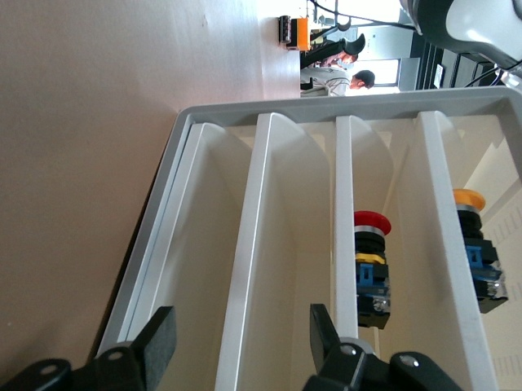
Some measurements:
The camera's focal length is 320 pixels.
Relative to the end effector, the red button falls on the right.
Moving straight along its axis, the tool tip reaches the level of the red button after 0.074 m.
